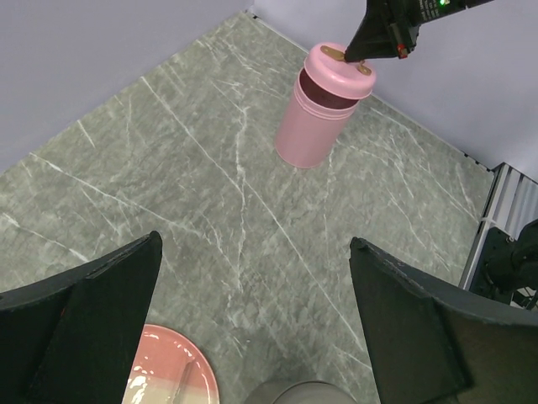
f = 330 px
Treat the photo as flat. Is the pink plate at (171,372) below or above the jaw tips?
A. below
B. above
A
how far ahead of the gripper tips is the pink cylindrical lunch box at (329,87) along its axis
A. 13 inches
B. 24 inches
A
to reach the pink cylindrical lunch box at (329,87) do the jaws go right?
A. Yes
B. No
A
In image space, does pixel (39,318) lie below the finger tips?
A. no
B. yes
B
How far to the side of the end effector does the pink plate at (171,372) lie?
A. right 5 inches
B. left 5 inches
B
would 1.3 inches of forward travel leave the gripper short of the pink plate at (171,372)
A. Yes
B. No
B
